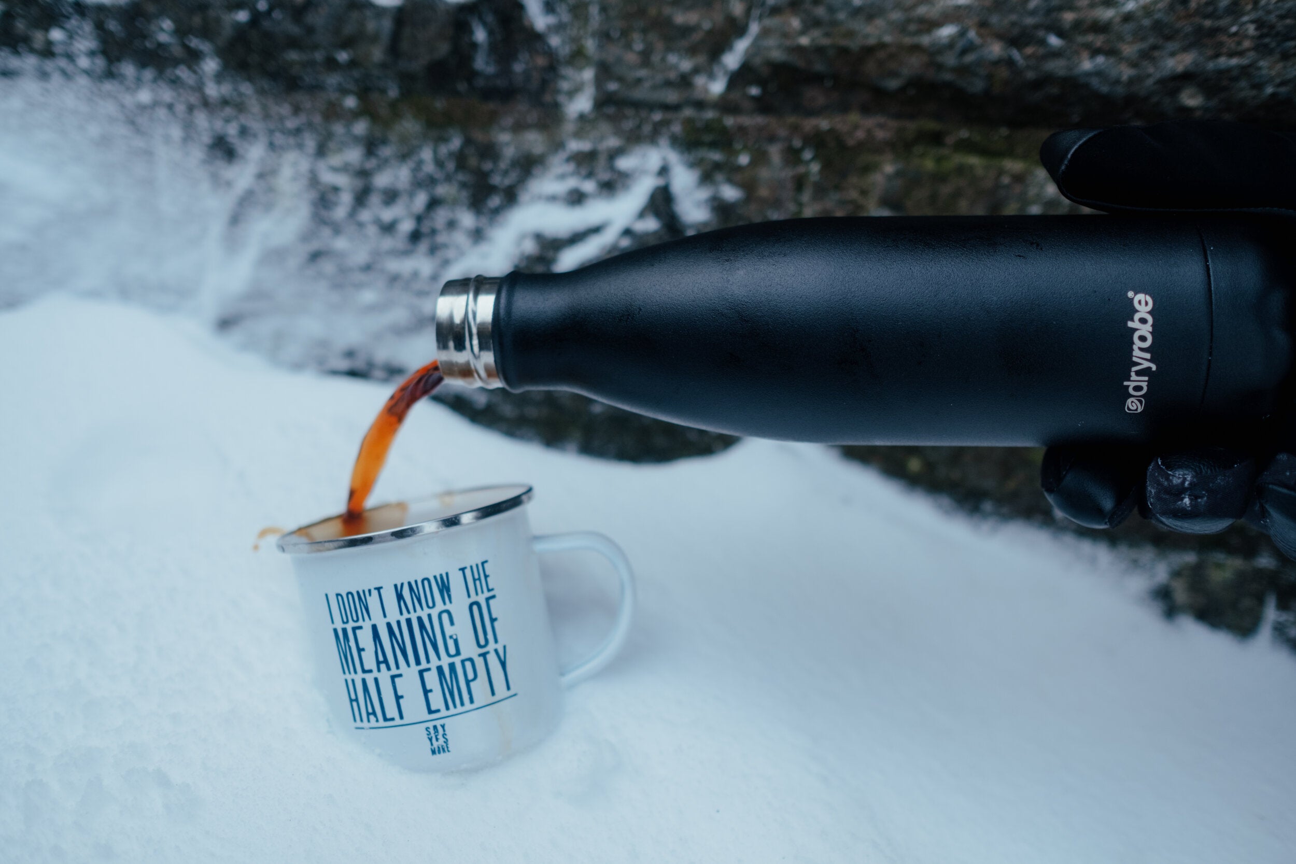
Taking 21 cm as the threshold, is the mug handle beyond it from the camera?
Yes
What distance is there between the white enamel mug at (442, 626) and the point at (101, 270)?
25.4 cm
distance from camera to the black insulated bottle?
30.3 cm
